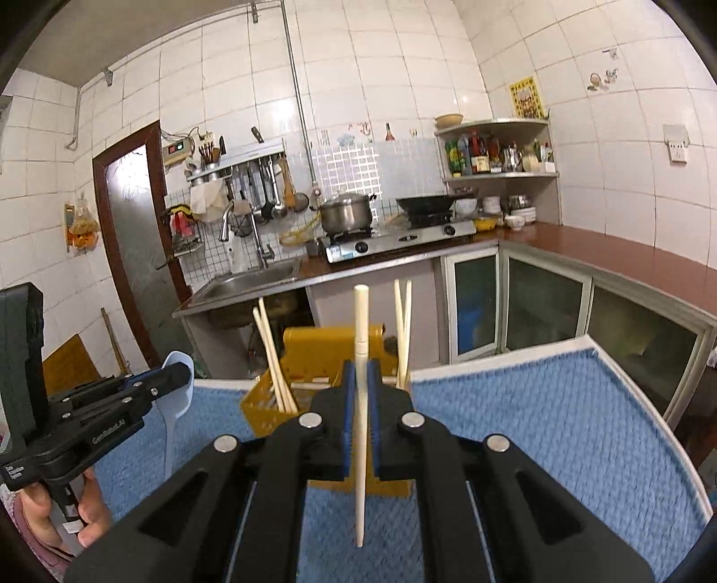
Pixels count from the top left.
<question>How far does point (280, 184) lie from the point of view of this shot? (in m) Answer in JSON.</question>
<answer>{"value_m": 1.414}</answer>
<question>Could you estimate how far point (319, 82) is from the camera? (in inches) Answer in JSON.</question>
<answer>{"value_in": 51.0}</answer>
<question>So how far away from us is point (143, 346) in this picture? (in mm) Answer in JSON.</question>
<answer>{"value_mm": 1584}</answer>
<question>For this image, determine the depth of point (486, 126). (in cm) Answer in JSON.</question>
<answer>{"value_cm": 126.0}</answer>
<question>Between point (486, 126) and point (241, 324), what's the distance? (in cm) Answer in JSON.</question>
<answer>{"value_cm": 168.9}</answer>
